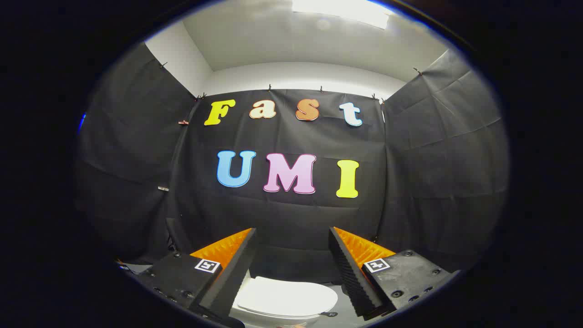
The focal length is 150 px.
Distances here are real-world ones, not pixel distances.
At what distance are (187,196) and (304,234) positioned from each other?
3.219 feet

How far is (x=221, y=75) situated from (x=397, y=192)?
9.630 ft

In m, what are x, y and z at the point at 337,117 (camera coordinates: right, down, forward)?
(0.357, -0.513, 1.167)

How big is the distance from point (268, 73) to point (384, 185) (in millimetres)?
2167

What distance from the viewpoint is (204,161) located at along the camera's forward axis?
3.476ft

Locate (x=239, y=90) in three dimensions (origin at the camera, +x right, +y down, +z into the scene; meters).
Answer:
(-0.629, -1.022, 1.371)

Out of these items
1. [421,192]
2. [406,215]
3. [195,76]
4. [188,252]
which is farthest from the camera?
[195,76]

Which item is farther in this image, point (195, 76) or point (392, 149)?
point (195, 76)

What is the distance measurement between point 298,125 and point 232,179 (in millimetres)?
687

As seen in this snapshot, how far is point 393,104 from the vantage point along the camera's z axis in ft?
3.313

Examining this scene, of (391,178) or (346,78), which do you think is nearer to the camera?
(391,178)

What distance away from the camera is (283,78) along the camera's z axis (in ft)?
5.440

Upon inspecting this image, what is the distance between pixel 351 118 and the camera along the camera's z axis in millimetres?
1163

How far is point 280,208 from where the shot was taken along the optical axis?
0.942 meters

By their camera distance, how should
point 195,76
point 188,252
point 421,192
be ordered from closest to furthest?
point 421,192 → point 188,252 → point 195,76

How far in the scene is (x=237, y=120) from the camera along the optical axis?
1172 mm

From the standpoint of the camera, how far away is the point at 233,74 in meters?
1.739

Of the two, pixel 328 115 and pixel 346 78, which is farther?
pixel 346 78

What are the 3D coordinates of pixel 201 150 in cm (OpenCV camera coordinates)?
(-80.7, -19.3, 108.8)

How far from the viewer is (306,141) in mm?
1092

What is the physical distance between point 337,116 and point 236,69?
6.808 feet

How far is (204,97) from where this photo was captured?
1301 millimetres

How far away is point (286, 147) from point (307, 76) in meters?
1.428
